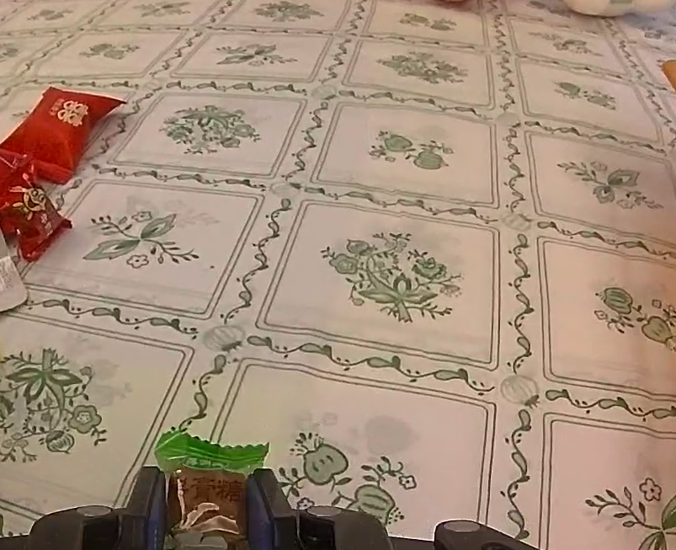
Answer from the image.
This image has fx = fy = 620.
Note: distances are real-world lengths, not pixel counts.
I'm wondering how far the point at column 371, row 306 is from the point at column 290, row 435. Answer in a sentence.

The point at column 290, row 435 and the point at column 371, row 306 are 0.060 m apart.

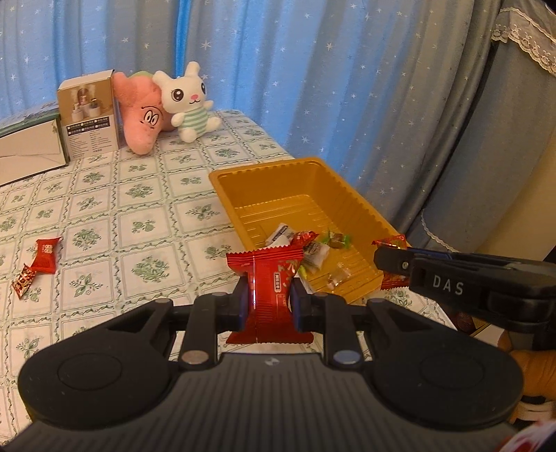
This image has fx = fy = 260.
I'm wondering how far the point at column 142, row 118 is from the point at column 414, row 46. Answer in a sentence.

The point at column 414, row 46 and the point at column 142, row 118 are 1.013 m apart.

